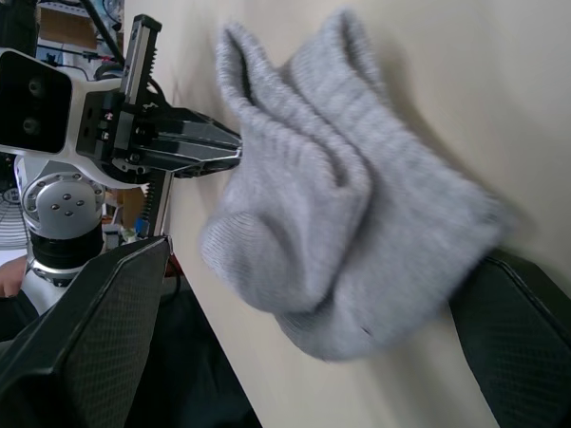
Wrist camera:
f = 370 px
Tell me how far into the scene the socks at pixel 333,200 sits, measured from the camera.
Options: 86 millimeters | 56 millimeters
86 millimeters
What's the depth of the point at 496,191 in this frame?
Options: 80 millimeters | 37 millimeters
80 millimeters
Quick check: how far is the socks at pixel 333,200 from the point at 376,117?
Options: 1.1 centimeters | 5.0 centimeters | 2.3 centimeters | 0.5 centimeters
2.3 centimeters
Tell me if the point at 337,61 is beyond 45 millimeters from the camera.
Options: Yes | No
Yes
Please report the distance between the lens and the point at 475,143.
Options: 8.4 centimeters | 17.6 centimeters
8.4 centimeters
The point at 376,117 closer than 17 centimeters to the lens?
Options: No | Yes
Yes
